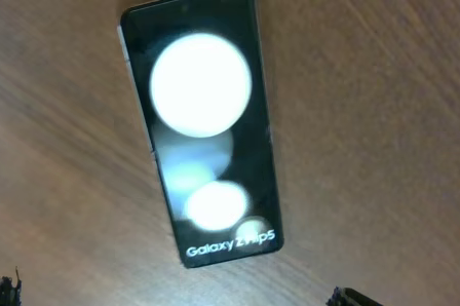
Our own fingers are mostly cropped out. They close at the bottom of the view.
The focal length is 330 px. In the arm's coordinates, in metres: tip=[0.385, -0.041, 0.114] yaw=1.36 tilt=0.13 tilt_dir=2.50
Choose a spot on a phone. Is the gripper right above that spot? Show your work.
Phone: at (190, 39)
Where the gripper would land: (169, 176)
Gap right in the image ≈ 0.011 m
Gap up in the image ≈ 0.078 m
Image right, in the arm's axes = (cos(yaw), sin(yaw)) = (cos(1.36), sin(1.36)) = (0.209, 0.978)
Image up, in the arm's axes = (-sin(yaw), cos(yaw)) = (-0.978, 0.209)
Move = gap right * image right + gap up * image up = 0.011 * (0.209, 0.978) + 0.078 * (-0.978, 0.209) = (-0.074, 0.027) m
New position = tip + move = (0.385, -0.041) + (-0.074, 0.027) = (0.311, -0.014) m
Distance to move = sqrt((-0.074)^2 + 0.027^2) = 0.079 m
Lined up (within 0.02 m)? 0.079 >= 0.02, so no
